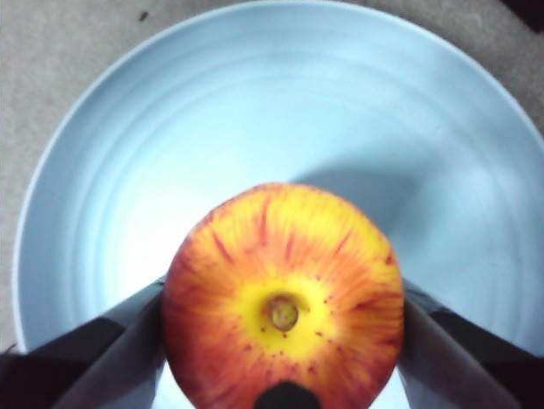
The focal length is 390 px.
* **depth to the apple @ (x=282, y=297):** 95 mm.
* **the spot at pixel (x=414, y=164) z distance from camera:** 154 mm.
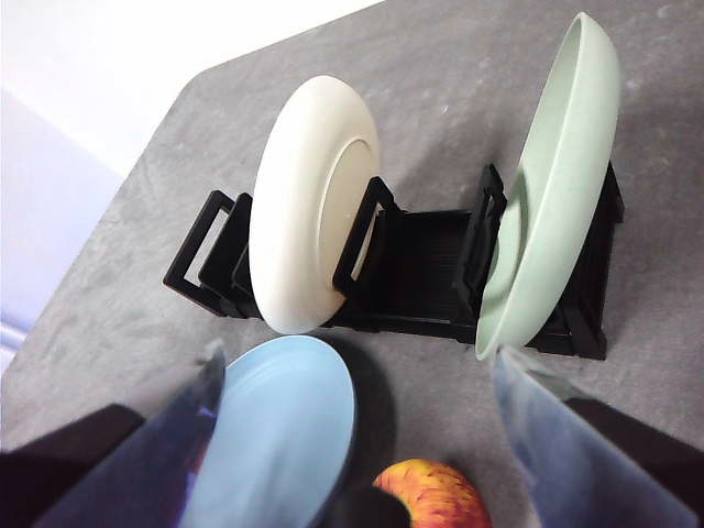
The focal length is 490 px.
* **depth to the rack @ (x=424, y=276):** 425 mm.
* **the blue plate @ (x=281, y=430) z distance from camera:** 424 mm.
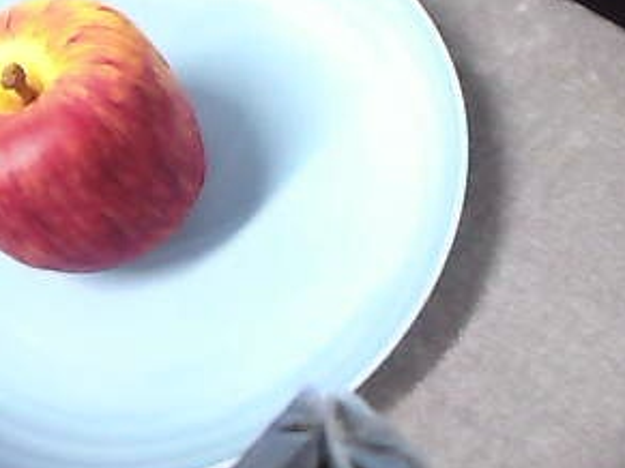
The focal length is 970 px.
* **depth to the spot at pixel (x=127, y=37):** 253 mm.
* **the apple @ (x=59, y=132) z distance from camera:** 239 mm.
